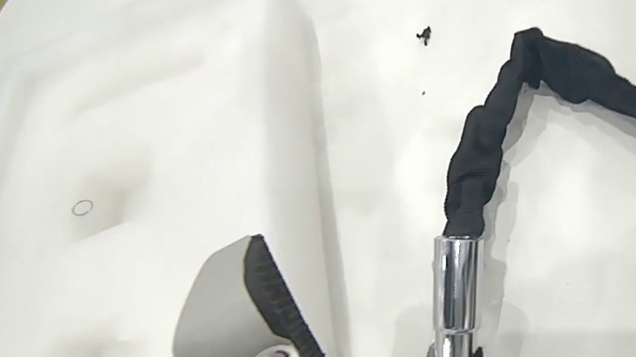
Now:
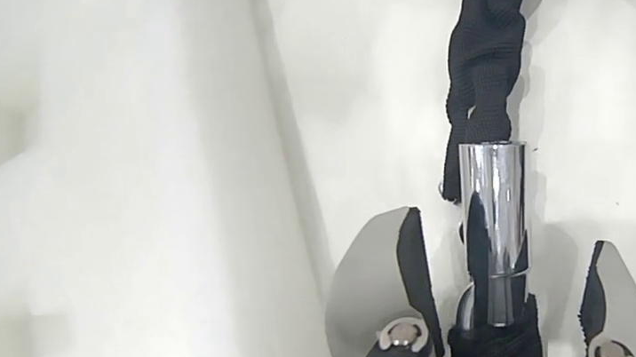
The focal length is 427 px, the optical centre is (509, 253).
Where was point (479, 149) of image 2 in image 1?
[447, 240]
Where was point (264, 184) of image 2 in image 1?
[305, 256]
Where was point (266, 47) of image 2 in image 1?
[319, 158]
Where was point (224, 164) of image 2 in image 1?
[279, 240]
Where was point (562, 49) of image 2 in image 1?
[533, 170]
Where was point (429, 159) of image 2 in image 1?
[429, 245]
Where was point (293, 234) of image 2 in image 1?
[321, 295]
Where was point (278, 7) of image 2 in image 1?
[331, 131]
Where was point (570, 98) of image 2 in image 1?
[536, 205]
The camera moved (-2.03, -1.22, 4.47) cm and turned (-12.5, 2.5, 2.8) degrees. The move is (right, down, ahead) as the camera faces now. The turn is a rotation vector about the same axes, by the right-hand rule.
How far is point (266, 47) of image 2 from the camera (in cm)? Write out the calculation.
In image 1: (319, 158)
Lens distortion: too large to triangulate
Estimated depth ≈ 17.7 cm
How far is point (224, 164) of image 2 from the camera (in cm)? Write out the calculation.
In image 1: (279, 240)
Lens distortion: too large to triangulate
Estimated depth ≈ 13.4 cm
